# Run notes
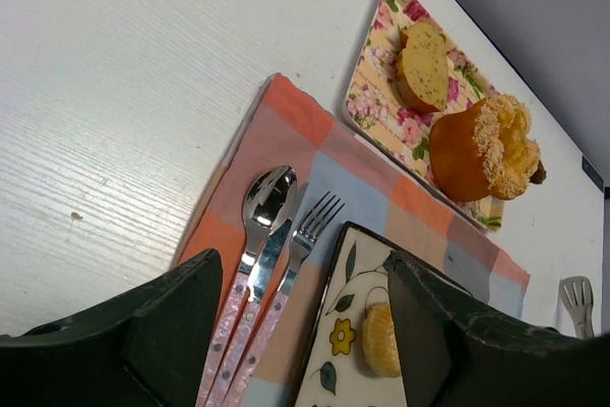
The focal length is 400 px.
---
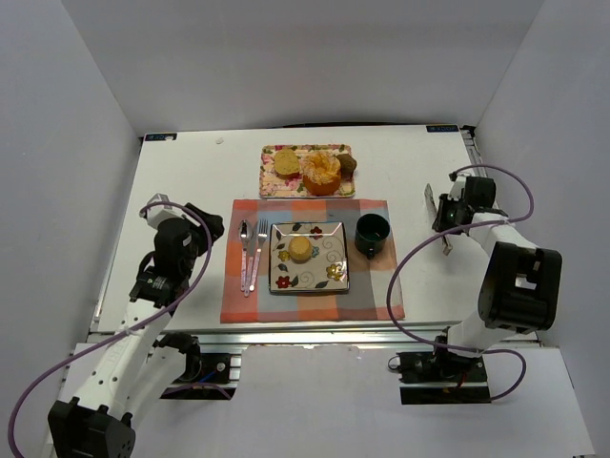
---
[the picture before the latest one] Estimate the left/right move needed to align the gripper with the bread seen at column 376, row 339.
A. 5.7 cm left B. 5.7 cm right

B.

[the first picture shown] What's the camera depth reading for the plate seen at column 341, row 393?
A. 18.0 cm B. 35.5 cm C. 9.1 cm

B.

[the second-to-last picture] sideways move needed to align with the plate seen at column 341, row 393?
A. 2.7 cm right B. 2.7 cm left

A.

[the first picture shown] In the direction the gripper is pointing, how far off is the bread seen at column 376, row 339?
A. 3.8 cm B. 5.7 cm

B.

